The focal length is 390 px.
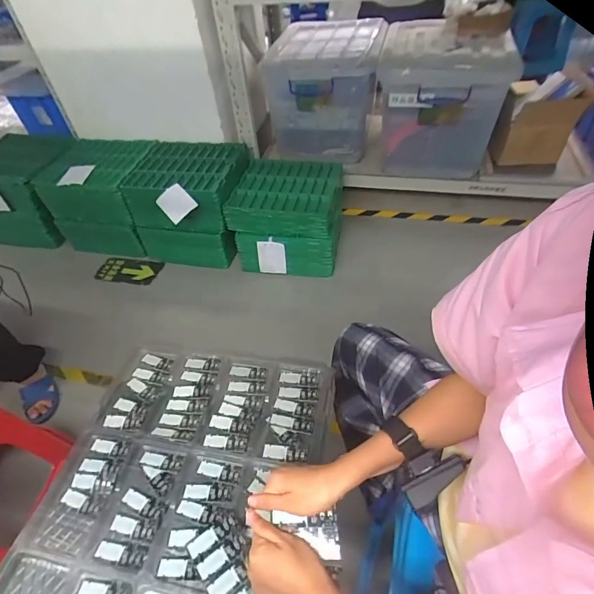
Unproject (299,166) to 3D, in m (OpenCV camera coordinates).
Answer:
(0.012, -0.539, 1.611)

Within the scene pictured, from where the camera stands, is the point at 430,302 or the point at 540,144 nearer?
the point at 430,302

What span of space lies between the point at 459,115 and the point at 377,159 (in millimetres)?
356

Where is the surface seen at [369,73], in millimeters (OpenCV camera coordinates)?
(276, -850, 1479)

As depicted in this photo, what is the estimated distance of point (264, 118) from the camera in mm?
2029

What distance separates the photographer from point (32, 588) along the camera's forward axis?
1.700 feet

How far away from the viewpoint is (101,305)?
5.299 feet

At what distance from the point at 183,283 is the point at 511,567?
5.049 ft

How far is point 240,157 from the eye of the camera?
1.563 metres

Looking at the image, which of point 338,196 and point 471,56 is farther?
point 338,196

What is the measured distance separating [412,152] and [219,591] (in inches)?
59.87

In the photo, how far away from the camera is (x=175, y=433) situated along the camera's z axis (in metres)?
0.647

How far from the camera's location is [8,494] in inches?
41.61

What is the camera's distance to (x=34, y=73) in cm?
186.6

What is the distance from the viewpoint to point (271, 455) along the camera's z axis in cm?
61.3

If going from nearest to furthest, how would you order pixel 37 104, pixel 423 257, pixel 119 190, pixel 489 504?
1. pixel 489 504
2. pixel 119 190
3. pixel 423 257
4. pixel 37 104

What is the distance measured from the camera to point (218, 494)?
577mm

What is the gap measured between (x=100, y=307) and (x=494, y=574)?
1.657 metres

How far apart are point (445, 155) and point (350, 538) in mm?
1368

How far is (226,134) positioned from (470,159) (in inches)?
40.29

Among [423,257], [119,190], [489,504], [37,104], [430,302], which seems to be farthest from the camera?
[37,104]

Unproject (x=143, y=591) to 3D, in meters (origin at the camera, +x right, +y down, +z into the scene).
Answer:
(-0.199, 0.383, 0.507)
